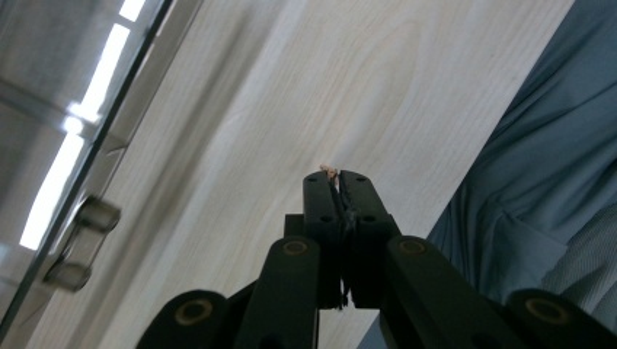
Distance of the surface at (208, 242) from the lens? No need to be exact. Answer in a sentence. Along the camera's viewing axis, the surface at (208, 242) is 16 centimeters out.
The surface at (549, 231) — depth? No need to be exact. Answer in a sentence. The surface at (549, 231) appears at a camera distance of 19 centimeters.
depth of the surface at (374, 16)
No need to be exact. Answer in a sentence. The distance between the lens and the surface at (374, 16) is 15 centimeters.
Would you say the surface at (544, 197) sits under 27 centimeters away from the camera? Yes
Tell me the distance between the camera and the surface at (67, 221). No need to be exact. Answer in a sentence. The camera sees the surface at (67, 221) at a depth of 10 centimeters.
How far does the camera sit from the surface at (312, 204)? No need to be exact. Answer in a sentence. The camera is separated from the surface at (312, 204) by 9 centimeters.
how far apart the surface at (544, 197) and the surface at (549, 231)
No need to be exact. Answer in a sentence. The surface at (544, 197) and the surface at (549, 231) are 2 centimeters apart.
